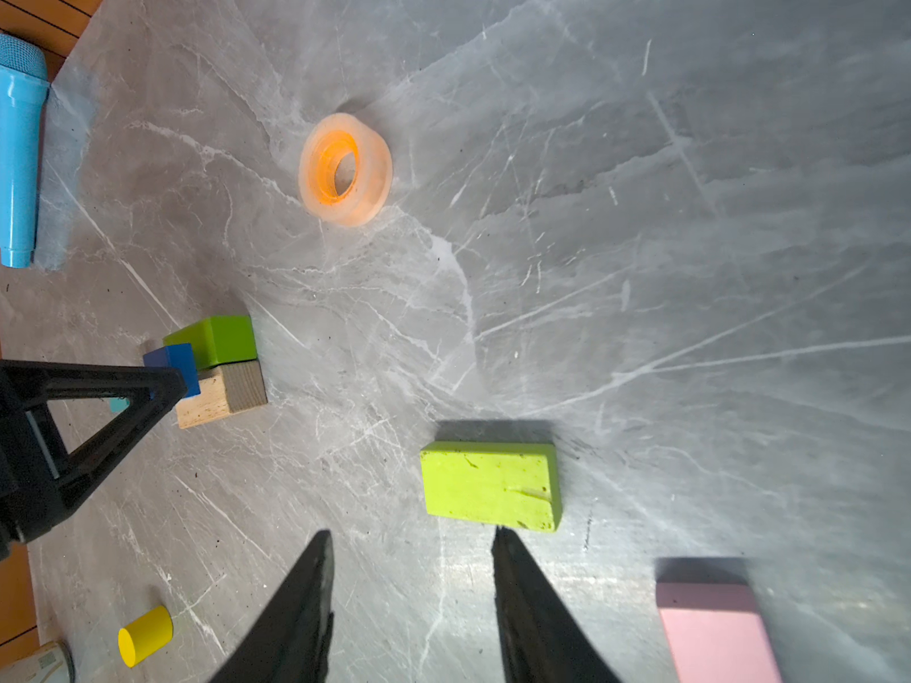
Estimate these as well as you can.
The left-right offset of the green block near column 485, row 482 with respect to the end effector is 3.3cm to the right.
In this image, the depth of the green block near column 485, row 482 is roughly 16.9cm.
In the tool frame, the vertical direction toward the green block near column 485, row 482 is down.
